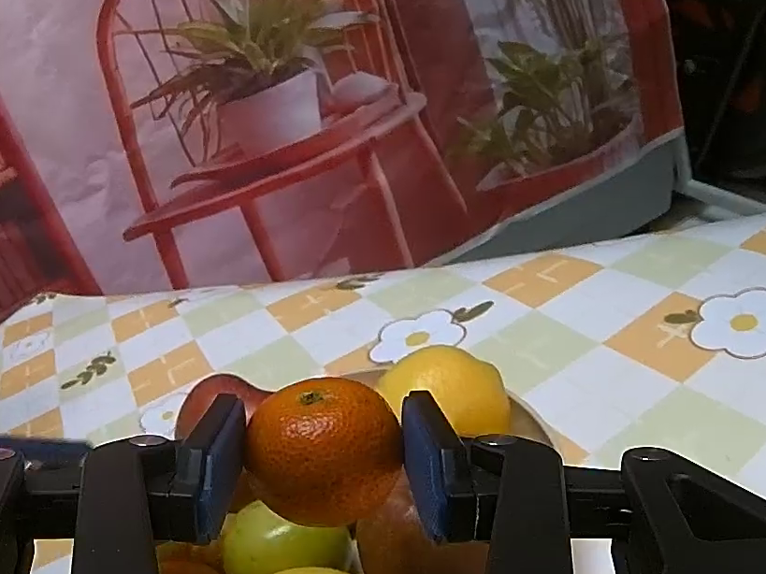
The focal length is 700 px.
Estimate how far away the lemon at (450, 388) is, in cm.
27.3
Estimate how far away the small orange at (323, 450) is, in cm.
13.8
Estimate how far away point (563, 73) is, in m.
1.047
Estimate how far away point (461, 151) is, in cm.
102.9
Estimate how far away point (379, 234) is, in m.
1.021
